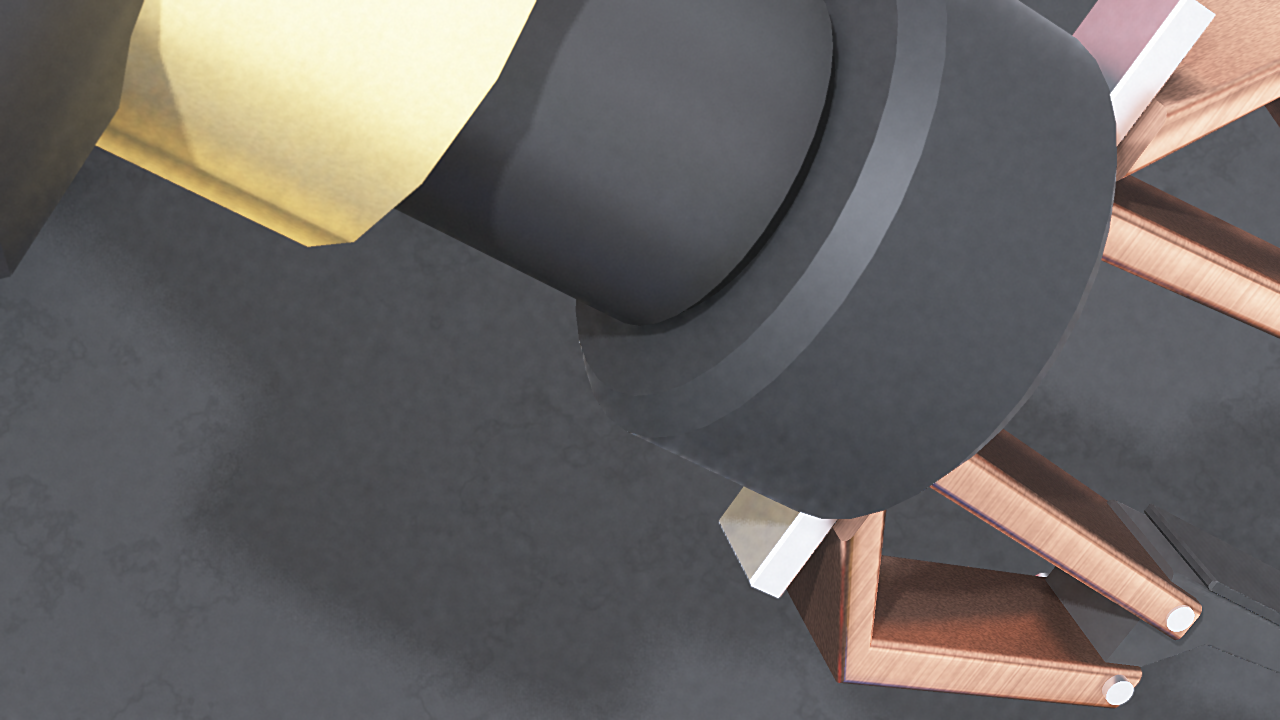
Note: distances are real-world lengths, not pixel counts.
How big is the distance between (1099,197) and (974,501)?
0.181ft

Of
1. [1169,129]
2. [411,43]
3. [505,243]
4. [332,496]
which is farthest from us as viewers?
[332,496]

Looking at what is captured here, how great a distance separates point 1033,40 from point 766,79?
0.04 meters

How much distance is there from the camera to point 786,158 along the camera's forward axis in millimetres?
253

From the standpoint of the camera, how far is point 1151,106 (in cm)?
28.0

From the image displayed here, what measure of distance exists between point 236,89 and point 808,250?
0.231ft

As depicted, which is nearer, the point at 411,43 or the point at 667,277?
the point at 411,43

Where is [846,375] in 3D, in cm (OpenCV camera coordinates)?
(2.5, 0.2, 25.4)

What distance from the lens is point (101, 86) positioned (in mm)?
216

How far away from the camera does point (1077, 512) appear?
1.021ft

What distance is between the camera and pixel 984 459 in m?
0.29

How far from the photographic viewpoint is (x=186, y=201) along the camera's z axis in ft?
1.98

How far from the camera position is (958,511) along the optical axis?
568 mm

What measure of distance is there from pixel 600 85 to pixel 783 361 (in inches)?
1.57

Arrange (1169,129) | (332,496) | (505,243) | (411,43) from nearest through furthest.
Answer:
(411,43) → (505,243) → (1169,129) → (332,496)

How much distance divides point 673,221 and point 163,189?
382mm

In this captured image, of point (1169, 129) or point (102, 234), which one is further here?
point (102, 234)

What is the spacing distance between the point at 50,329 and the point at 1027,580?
0.34 meters

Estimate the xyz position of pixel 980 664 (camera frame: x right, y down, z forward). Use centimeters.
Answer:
(5.1, 4.5, 31.4)

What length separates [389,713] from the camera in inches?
21.61

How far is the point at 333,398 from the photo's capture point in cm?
58.1

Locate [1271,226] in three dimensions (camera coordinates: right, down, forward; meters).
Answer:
(0.180, -0.038, 0.598)
